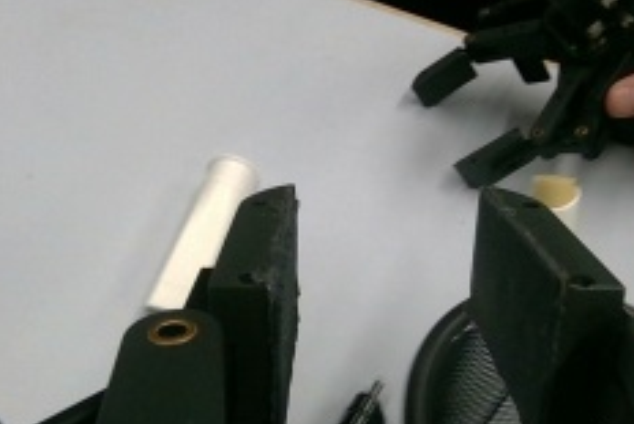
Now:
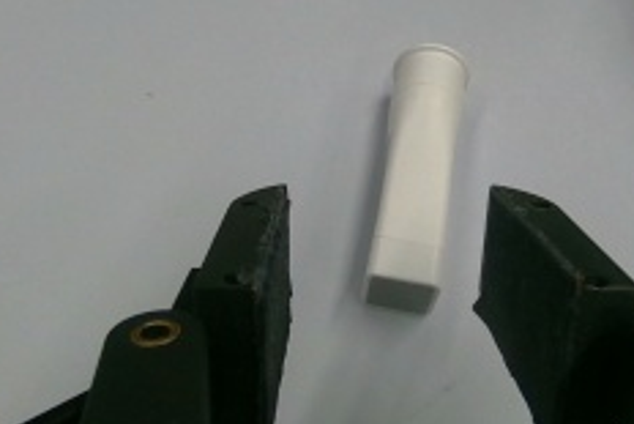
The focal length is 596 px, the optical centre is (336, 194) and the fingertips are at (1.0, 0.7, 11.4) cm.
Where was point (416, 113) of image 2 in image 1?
[205, 202]
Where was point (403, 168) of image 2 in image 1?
[187, 238]
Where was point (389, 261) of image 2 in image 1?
[163, 297]
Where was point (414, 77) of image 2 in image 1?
[210, 178]
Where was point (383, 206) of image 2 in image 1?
[169, 262]
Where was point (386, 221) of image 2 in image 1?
[167, 272]
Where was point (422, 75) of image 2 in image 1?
[218, 176]
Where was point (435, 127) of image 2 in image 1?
[219, 212]
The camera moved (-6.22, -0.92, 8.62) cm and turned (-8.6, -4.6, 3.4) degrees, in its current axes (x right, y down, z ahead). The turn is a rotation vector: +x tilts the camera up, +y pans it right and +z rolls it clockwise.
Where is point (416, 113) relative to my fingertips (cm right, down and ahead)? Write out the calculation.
Match in image 1: (205, 202)
Lens distortion: small
Corrected for the turn = (205, 202) rotated by (8.6, 4.6, -3.4) degrees = (252, 119)
Shift in x = 252 - 416 = -164 px
Pixels from centre = 252 - 336 = -84 px
Depth = (focal length * move right - pixels from centre * move ahead) / shift = (596 * (-6.22) - (-84) * 8.62) / (-164) = (-3707.12 - (-724.08)) / (-164) = -2983.04 / (-164) = 18.2 cm
Right of the camera = (x - centre x) * depth / focal length = (416 - 336) * 18.2 / 596 = 2.4 cm
Down from the camera = (y - centre y) * depth / focal length = (113 - 194) * 18.2 / 596 = -2.5 cm
Offset = (right, down, depth) - fingertips = (2.4, -2.5, 18.2) - (1.0, 0.7, 11.4) = (1.4, -3.2, 6.8) cm
Between the fingers? no
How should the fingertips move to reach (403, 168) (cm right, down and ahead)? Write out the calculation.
Match in image 1: (187, 238)
Lens distortion: small
Corrected for the turn = (187, 238) rotated by (8.6, 4.6, -3.4) degrees = (237, 156)
Shift in x = 237 - 403 = -166 px
Pixels from centre = 237 - 336 = -99 px
Depth = (focal length * move right - pixels from centre * move ahead) / shift = (596 * (-6.22) - (-99) * 8.62) / (-166) = (-3707.12 - (-853.38)) / (-166) = -2853.74 / (-166) = 17.2 cm
Right of the camera = (x - centre x) * depth / focal length = (403 - 336) * 17.2 / 596 = 1.9 cm
Down from the camera = (y - centre y) * depth / focal length = (168 - 194) * 17.2 / 596 = -0.8 cm
Offset = (right, down, depth) - fingertips = (1.9, -0.8, 17.2) - (1.0, 0.7, 11.4) = (0.9, -1.5, 5.8) cm
Between the fingers? no
